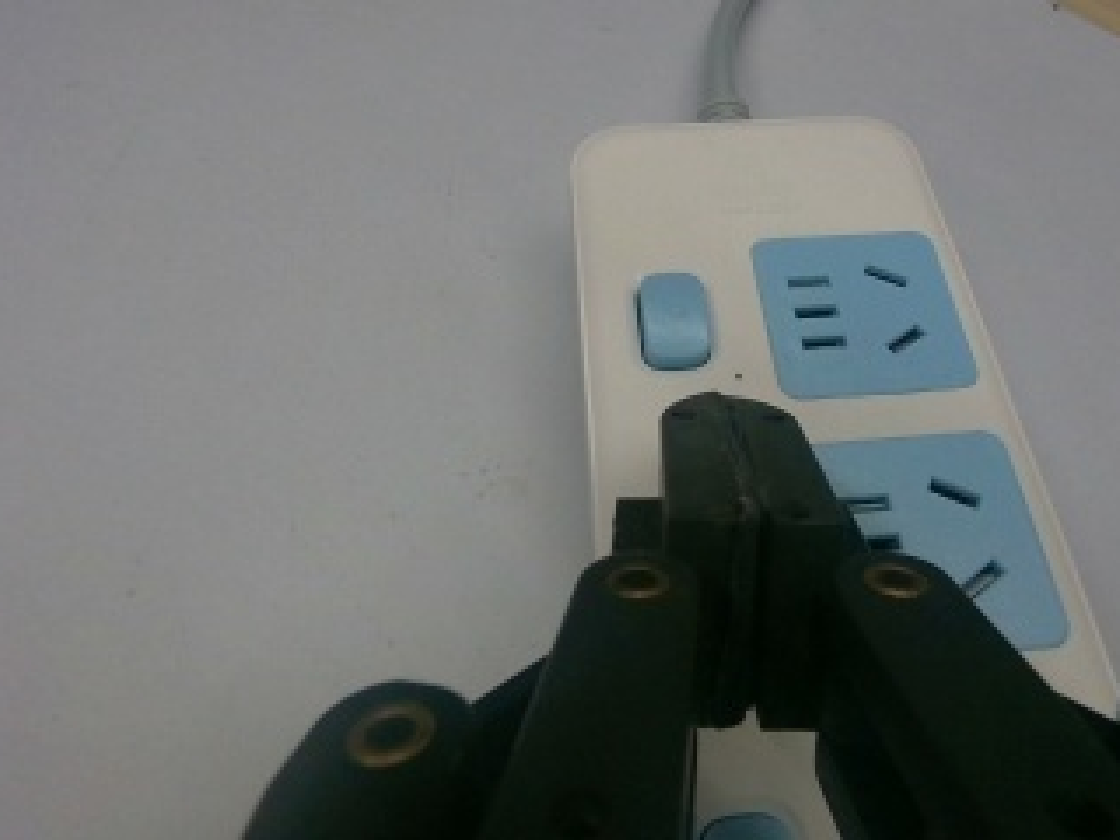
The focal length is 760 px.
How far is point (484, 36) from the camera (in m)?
0.210
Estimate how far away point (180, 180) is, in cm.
18.1
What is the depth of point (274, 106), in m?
0.194
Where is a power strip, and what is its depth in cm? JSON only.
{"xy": [775, 288], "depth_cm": 13.2}
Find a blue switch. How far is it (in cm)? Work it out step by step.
Pixel: (673, 292)
Endpoints: (638, 322), (708, 322)
Apparent span = 708 − 638 = 70 px
Actual span ≈ 1.2 cm
Distance = focal length × actual span ÷ apparent span = 760 × 1.2 ÷ 70 = 13.0 cm
